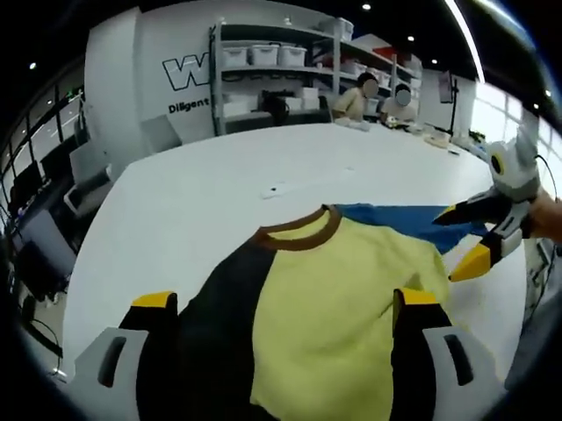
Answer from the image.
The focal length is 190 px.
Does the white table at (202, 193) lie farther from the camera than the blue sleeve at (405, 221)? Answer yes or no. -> yes
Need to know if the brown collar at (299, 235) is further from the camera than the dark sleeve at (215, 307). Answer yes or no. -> yes
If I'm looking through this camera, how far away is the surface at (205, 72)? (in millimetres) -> 1704
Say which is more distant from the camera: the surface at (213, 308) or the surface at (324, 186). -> surface at (324, 186)
